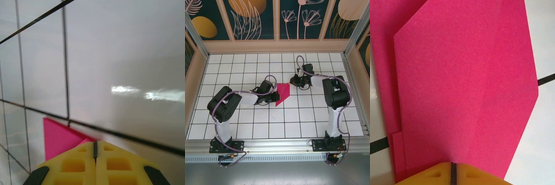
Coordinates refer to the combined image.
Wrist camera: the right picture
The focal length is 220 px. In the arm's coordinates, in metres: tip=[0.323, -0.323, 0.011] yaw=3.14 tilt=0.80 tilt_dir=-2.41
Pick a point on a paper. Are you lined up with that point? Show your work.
Paper: at (462, 82)
Spot straight below the gripper: (448, 172)
Gap right in the image ≈ 0.005 m
Gap up in the image ≈ 0.040 m
Image right, in the arm's axes = (cos(yaw), sin(yaw)) = (cos(3.14), sin(3.14)) = (-1.000, 0.002)
Image up, in the arm's axes = (-sin(yaw), cos(yaw)) = (-0.002, -1.000)
Move = gap right × image right + gap up × image up = 0.005 × (-1.000, 0.002) + 0.040 × (-0.002, -1.000) = (-0.005, -0.040) m
New position = tip + move = (0.323, -0.323) + (-0.005, -0.040) = (0.318, -0.363) m
Distance to move = √((-0.005)² + (-0.040)²) = 0.040 m
Lined up (within 0.02 m)? 0.040 ≥ 0.02, so no
